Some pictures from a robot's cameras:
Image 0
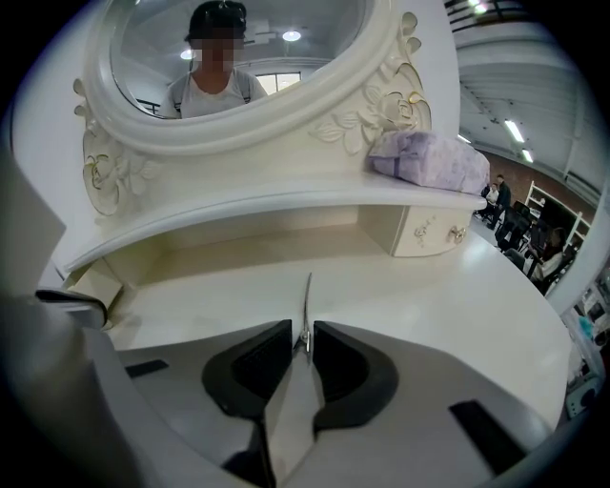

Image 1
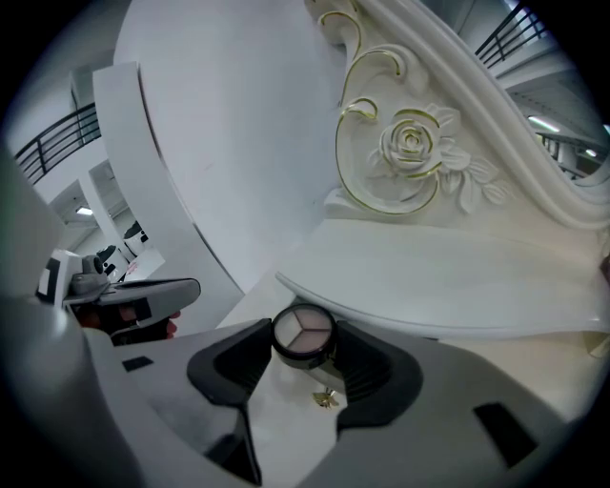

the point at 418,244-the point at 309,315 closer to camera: The point at 309,315.
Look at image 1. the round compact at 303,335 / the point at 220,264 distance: 93.6 centimetres.
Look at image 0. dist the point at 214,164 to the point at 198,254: 13.8 centimetres.
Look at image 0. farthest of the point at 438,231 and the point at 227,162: The point at 227,162.
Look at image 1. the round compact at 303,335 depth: 9.3 centimetres.
